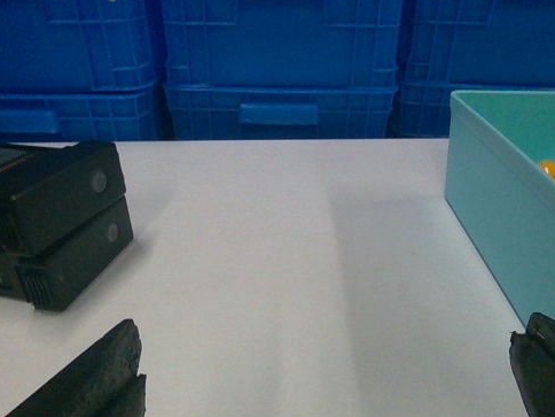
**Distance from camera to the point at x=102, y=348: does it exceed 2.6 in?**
Yep

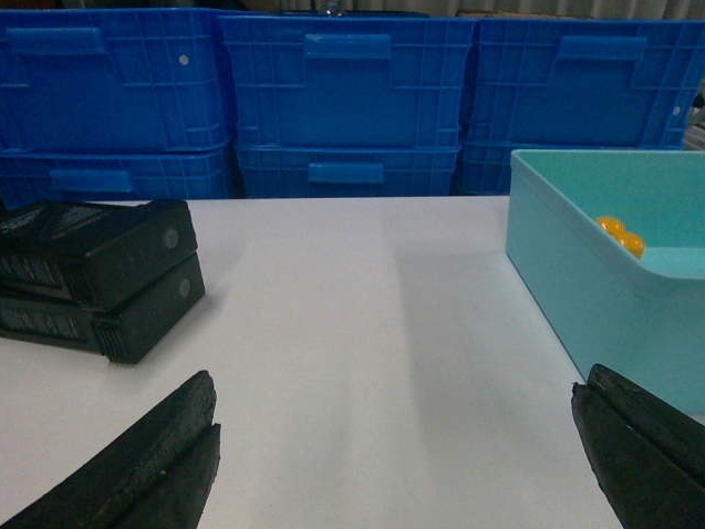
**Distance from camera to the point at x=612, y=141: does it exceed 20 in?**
Yep

